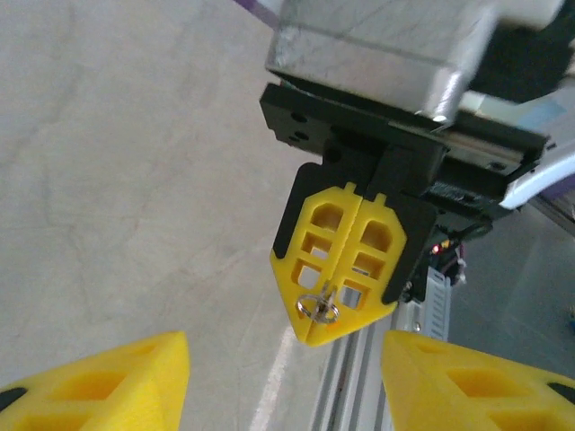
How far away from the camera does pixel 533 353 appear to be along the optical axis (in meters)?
0.524

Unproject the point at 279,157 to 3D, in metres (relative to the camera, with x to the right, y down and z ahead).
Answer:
(-0.003, -0.079, 0.472)

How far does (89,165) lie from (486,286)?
0.573 metres

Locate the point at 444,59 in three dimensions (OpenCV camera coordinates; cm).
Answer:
(3.0, -2.9, 6.4)

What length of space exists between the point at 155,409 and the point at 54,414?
19mm

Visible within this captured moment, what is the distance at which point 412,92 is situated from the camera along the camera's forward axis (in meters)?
0.067

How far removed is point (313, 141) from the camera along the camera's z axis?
151mm

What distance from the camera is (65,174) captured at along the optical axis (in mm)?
332

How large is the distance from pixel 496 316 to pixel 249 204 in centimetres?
41.3

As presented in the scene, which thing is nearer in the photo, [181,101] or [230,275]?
[230,275]

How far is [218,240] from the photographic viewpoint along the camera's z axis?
0.375 metres

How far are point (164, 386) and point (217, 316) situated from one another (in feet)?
0.884

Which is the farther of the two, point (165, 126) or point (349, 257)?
point (165, 126)

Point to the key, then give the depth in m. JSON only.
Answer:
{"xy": [319, 307], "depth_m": 0.132}

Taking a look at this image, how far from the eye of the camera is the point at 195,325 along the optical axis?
324 mm

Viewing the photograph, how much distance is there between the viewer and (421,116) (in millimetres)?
70

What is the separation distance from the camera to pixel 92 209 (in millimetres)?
329

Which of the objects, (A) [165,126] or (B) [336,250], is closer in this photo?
(B) [336,250]
